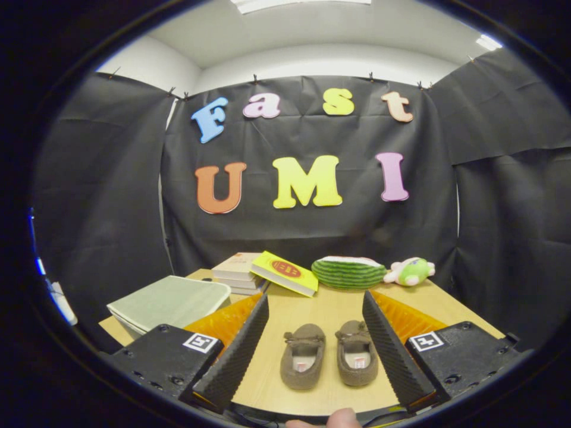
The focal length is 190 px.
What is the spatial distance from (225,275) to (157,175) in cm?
84.9

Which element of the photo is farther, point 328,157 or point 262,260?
point 328,157

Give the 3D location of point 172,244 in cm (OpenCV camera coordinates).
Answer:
(-74.6, 21.7, 107.9)

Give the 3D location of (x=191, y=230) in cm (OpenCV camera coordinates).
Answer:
(-56.6, 10.8, 104.7)

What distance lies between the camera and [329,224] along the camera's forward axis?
0.957m

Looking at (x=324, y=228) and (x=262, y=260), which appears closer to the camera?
(x=262, y=260)

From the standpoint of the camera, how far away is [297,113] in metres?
0.973

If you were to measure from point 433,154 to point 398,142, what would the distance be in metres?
0.237

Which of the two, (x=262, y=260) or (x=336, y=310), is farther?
(x=262, y=260)

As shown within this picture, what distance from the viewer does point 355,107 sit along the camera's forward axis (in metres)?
0.917

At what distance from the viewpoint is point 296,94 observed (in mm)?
968

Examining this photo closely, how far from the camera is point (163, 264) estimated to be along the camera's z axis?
3.241 feet

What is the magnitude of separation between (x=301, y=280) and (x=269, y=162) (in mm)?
701

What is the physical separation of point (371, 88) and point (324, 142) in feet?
1.986

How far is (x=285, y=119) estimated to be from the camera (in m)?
0.983

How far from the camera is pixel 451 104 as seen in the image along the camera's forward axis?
2.063ft

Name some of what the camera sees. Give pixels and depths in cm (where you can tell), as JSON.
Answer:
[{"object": "storage box", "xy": [171, 303]}, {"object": "wooden table", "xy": [332, 308], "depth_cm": 54.7}, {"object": "yellow book", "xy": [285, 272], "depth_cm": 70.3}, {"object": "watermelon-patterned cushion", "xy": [348, 272], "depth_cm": 64.4}]

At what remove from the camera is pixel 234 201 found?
103.1cm
